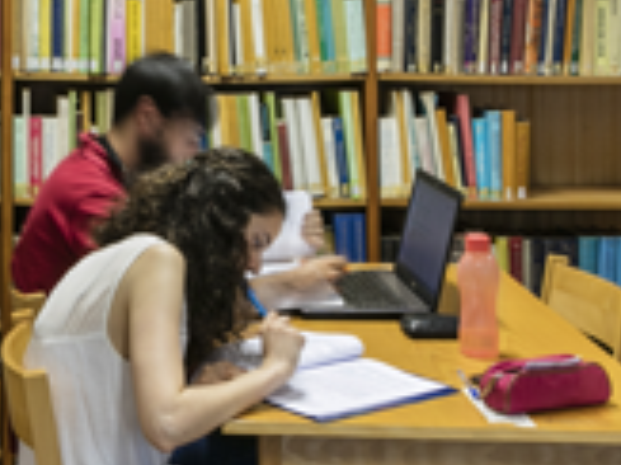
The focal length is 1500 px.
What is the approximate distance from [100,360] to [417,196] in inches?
54.3

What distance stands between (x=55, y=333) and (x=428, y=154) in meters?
2.42

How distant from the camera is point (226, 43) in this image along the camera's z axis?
14.3ft

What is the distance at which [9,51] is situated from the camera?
426cm

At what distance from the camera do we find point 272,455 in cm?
211

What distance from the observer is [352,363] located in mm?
2412

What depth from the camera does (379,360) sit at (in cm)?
252

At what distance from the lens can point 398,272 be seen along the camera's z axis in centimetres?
348

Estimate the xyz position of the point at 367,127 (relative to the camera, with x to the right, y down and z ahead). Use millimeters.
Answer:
(152, -301, 4425)

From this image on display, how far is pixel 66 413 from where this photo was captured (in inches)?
85.4

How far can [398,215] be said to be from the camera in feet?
15.2

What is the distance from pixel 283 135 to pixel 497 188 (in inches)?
25.3

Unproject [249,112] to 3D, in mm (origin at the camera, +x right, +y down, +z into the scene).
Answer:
(-186, -347, 4383)

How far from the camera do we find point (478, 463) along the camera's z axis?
2127mm

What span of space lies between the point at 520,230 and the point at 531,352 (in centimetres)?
221

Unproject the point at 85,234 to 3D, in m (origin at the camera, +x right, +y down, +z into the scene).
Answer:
(-0.47, 0.00, 3.12)
